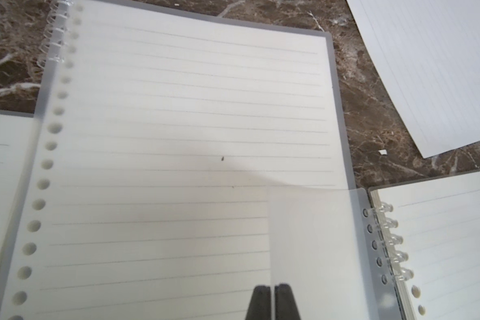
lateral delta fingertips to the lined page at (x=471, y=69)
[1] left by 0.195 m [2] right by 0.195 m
2
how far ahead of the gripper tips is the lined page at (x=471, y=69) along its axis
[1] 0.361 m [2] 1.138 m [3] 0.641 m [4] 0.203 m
4
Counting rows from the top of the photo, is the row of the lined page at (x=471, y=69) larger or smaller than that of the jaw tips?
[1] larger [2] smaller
2
